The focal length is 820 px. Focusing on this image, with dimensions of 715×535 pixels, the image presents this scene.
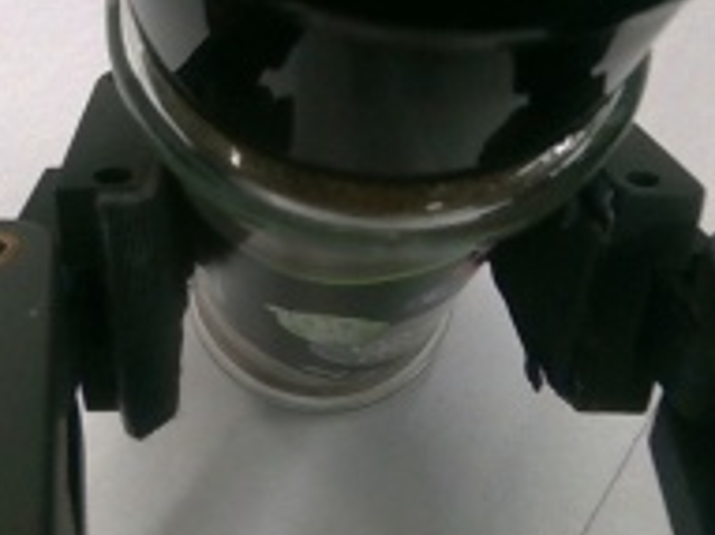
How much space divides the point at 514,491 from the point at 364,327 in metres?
0.060

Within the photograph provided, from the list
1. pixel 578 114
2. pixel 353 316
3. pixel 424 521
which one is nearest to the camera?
pixel 578 114

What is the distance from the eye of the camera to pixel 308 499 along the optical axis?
0.409 feet

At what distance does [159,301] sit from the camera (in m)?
0.067

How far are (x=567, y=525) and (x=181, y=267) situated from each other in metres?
0.082

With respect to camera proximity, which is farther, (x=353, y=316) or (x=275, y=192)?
(x=353, y=316)

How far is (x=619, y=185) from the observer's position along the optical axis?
0.066 meters

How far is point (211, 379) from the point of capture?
0.128 m

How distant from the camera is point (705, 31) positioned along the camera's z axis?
16.1cm

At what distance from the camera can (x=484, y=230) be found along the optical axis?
58 millimetres

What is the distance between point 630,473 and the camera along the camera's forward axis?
131 millimetres

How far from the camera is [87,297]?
0.221 feet

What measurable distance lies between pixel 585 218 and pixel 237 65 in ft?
0.113

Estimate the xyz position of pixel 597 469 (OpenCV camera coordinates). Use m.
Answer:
(0.036, 0.031, 0.131)

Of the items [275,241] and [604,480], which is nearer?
[275,241]

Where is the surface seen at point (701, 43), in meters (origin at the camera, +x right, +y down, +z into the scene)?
(0.066, -0.044, 0.160)

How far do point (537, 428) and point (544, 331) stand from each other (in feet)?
0.198

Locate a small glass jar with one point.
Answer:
[342,192]
